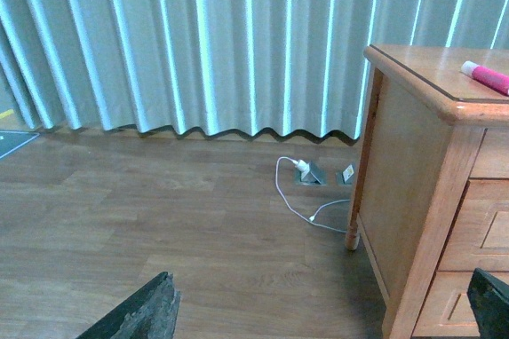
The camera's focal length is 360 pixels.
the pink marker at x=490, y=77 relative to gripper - 0.23 m to the right, 0.00 m up, 0.36 m forward
